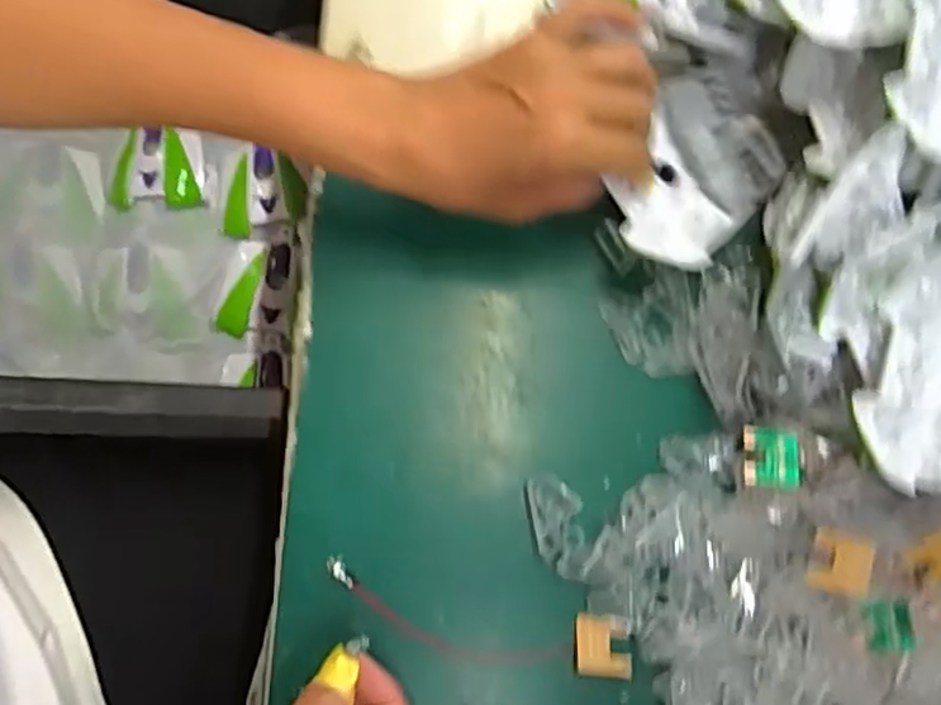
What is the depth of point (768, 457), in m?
0.381
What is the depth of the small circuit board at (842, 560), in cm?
36.4
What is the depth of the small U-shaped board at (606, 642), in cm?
37.7
